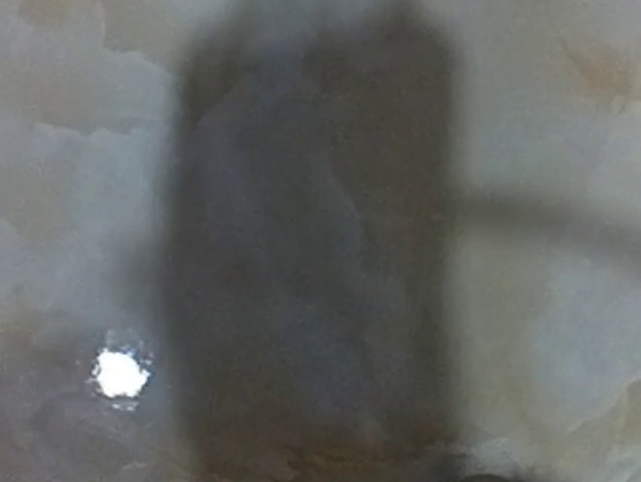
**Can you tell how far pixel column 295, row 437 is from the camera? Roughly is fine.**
103 mm

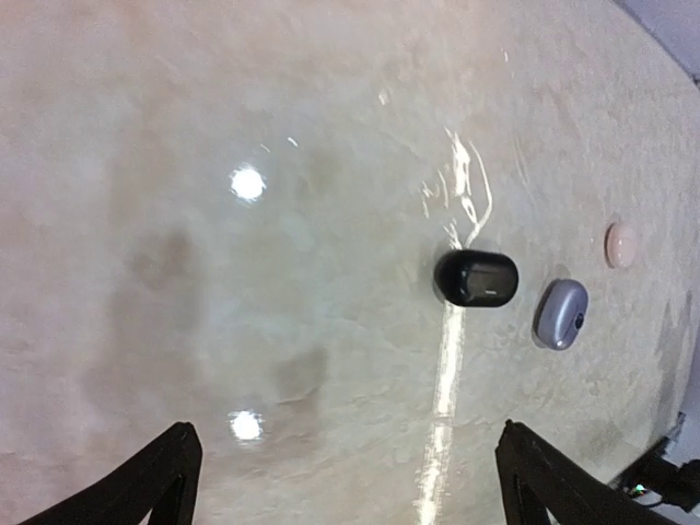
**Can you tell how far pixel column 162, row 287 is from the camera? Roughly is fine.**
190 mm

